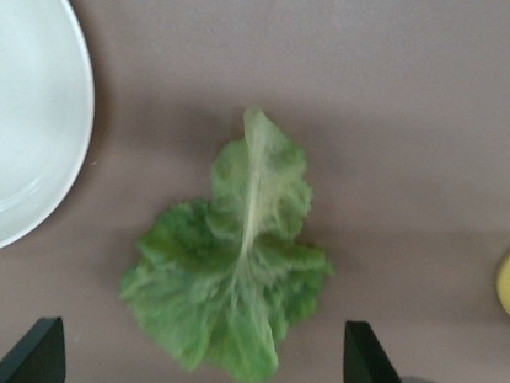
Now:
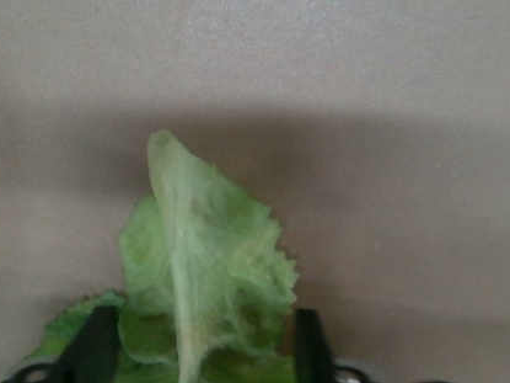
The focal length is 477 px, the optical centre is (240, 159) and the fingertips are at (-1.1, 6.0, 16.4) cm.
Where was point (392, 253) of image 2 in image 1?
[368, 188]
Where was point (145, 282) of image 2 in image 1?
[225, 191]
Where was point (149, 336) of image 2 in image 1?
[224, 223]
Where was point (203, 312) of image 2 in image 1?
[261, 208]
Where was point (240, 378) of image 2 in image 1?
[275, 251]
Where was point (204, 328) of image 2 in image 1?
[260, 218]
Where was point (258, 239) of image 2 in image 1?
[295, 171]
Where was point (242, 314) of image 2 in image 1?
[280, 214]
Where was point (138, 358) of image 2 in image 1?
[217, 235]
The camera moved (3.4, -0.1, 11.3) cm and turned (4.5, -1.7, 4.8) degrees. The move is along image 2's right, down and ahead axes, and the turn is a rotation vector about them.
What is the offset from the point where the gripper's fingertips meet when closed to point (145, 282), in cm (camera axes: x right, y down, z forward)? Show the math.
Match in image 1: (225, 191)
Lens distortion: small
Without the rotation = (225, 191) rotated by (-4.5, 1.7, -4.8) degrees = (243, 229)
Parallax in x = 243 − 145 = 98 px
Pixels from centre = 243 − 240 = 3 px
Depth = (focal length × move right − pixels from centre × move ahead) / parallax = (477 × 3.4 − 3 × 11.3) / 98 = (1621.8 − 33.9) / 98 = 1587.9 / 98 = 16.2 cm
Right of the camera = (x − centre x) × depth / focal length = (145 − 240) × 16.2 / 477 = -3.2 cm
Down from the camera = (y − centre y) × depth / focal length = (282 − 159) × 16.2 / 477 = 4.2 cm
From the fingertips = (right, down, depth) − fingertips = (-3.2, 4.2, 16.2) − (-1.1, 6.0, 16.4) = (-2.1, -1.8, -0.2) cm
Is that point where the fingertips would close? no
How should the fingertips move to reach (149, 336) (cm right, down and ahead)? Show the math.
Match in image 1: (224, 223)
Lens distortion: small
Without the rotation = (224, 223) rotated by (-4.5, 1.7, -4.8) degrees = (245, 262)
Parallax in x = 245 − 149 = 96 px
Pixels from centre = 245 − 240 = 5 px
Depth = (focal length × move right − pixels from centre × move ahead) / parallax = (477 × 3.4 − 5 × 11.3) / 96 = (1621.8 − 56.5) / 96 = 1565.3 / 96 = 16.3 cm
Right of the camera = (x − centre x) × depth / focal length = (149 − 240) × 16.3 / 477 = -3.1 cm
Down from the camera = (y − centre y) × depth / focal length = (336 − 159) × 16.3 / 477 = 6.0 cm
From the fingertips = (right, down, depth) − fingertips = (-3.1, 6.0, 16.3) − (-1.1, 6.0, 16.4) = (-2.0, 0.0, -0.1) cm
Is that point where the fingertips would close? maybe
